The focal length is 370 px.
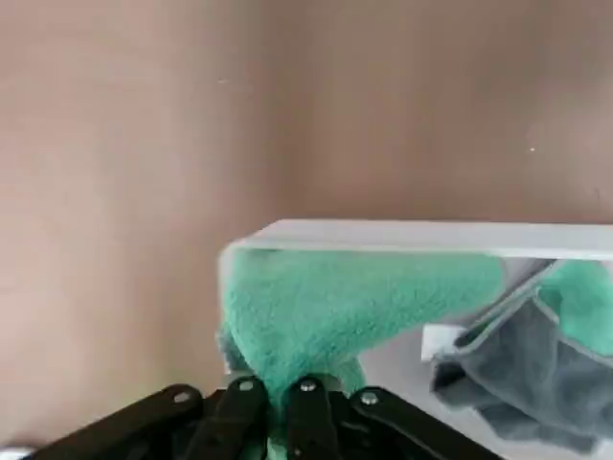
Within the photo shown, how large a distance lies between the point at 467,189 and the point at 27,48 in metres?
0.373

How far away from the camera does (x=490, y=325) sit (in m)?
0.304

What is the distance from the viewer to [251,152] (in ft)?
0.998

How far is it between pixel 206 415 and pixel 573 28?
0.314m

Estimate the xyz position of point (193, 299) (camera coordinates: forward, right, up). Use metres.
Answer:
(0.357, -0.110, -0.062)

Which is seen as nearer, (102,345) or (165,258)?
(165,258)

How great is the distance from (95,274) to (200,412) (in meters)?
0.315

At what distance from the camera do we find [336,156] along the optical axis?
29.6 centimetres

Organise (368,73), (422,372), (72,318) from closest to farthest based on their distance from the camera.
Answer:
(368,73) < (422,372) < (72,318)

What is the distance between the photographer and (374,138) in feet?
0.943

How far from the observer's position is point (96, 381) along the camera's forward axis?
408 millimetres

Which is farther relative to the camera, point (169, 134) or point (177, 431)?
point (169, 134)

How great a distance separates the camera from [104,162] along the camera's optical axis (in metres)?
0.325

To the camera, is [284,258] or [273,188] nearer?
[284,258]

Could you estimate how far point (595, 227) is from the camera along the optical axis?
28.4cm

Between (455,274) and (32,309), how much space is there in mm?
424

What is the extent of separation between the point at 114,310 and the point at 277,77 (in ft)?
0.908

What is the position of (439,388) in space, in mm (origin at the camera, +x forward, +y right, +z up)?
(323, 115, -134)

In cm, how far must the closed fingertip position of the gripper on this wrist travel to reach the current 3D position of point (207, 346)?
24.3

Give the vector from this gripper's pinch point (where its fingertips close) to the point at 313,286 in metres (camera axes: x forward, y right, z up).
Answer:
(0.003, 0.011, 0.029)

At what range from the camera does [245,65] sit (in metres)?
0.284

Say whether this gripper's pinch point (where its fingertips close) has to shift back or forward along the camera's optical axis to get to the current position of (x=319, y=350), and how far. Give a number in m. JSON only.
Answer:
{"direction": "back", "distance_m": 0.019}

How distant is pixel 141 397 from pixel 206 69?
346 mm

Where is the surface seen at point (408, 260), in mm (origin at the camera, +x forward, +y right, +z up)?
(171, 46, -11)

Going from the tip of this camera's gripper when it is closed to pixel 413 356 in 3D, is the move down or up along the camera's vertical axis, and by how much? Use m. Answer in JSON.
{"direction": "down", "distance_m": 0.059}

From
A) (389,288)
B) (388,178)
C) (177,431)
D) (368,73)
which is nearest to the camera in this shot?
(177,431)

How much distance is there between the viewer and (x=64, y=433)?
441 millimetres
